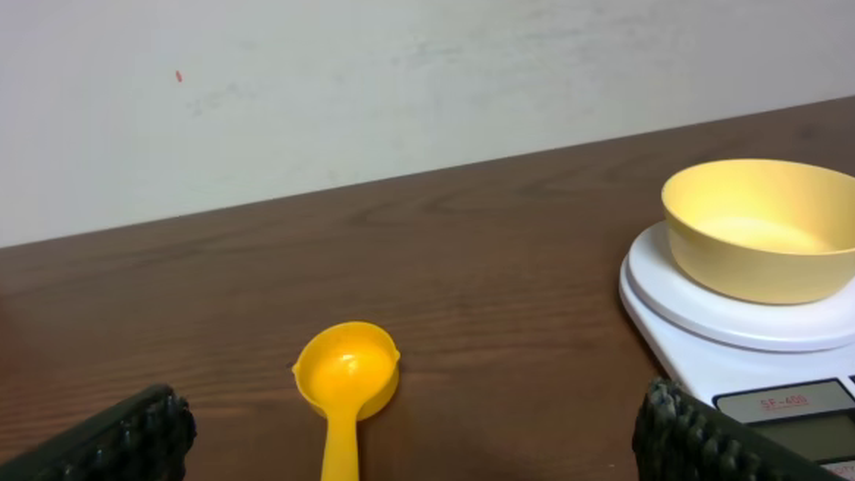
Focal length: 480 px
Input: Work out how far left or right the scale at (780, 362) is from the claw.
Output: 19.8cm right
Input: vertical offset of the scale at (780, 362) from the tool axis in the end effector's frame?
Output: 9.7cm down
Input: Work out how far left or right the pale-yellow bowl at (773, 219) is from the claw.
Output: 24.7cm right
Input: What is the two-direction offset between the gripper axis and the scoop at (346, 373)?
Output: 4.6cm left and 14.1cm down
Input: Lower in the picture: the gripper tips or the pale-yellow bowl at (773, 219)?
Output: the gripper tips
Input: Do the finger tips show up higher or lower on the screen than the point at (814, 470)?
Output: higher
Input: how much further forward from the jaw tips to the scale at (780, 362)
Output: roughly 13.2cm
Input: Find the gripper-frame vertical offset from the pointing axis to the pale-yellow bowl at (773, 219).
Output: 5.5cm down
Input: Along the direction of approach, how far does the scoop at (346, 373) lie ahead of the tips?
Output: roughly 17.5cm
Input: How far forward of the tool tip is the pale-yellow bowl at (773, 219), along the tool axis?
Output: roughly 23.1cm
